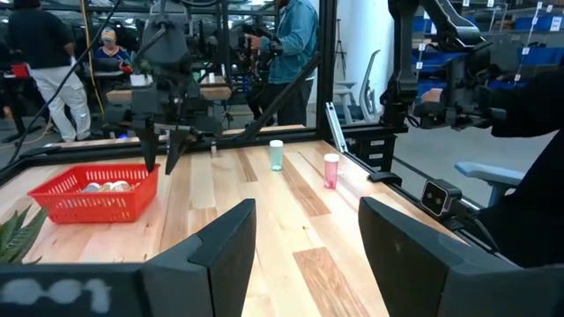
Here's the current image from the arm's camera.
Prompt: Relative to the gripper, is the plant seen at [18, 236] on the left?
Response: yes

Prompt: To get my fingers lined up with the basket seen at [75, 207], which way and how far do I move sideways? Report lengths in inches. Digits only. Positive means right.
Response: -12.5

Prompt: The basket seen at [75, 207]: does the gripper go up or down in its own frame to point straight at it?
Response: down

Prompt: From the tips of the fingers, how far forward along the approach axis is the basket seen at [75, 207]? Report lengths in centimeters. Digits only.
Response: 27.0

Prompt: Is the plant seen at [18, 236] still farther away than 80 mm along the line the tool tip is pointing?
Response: yes

